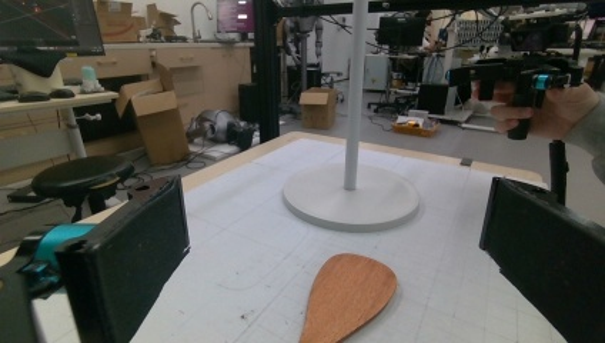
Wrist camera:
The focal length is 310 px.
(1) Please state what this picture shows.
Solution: The picture shows a workshop or laboratory seen from between two black gripper jaws, with a white-topped table in front of them.
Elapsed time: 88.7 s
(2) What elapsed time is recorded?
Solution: 88.7 s
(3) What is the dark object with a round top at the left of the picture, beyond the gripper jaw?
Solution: It is a black stool.
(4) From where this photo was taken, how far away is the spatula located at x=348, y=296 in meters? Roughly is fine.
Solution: 0.3 metres
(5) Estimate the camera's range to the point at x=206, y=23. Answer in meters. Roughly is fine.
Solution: 3.5 metres
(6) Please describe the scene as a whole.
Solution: A table with a white surface stands in a cluttered indoor workspace, holding a flat wooden object and a pale pole on a round base. Black gripper jaws appear on both sides of the foreground, and a person's hand holds a black device at the right. Cardboard boxes, a stool, cabinets and assorted equipment are visible in the background.
